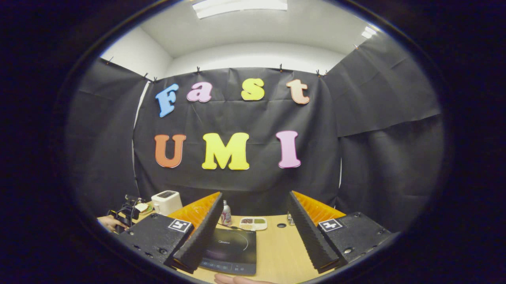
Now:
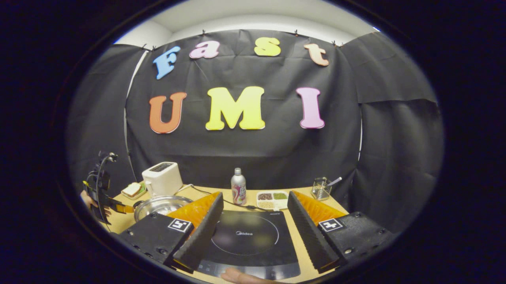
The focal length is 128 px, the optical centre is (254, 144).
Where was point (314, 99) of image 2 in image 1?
[292, 142]
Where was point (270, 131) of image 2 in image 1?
[253, 171]
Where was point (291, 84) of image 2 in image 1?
[272, 127]
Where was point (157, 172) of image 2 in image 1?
[163, 198]
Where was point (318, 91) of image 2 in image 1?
[295, 133]
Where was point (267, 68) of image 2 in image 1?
[252, 113]
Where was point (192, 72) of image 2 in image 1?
[190, 115]
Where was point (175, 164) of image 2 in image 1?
[177, 193]
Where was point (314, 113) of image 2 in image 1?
[291, 155]
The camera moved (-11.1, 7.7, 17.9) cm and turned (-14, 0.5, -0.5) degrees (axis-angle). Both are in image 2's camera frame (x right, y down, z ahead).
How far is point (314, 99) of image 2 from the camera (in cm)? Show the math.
Match in image 1: (292, 142)
Lens distortion: too large to triangulate
Depth by eye ≈ 72.4 cm
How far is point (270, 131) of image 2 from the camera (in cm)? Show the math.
Match in image 1: (253, 171)
Lens distortion: small
With the camera's turn undone = (253, 171) rotated by (14, -0.5, 0.5) degrees = (252, 139)
Shift in x = 252 - 270 = -18 px
Pixels from centre = 252 - 254 = -2 px
Depth = (focal length · move right - pixels from centre · move ahead) / shift = (128 · (-11.1) - (-2) · 17.9) / (-18) = (-1420.8 - (-35.8)) / (-18) = -1385 / (-18) = 76.9 cm
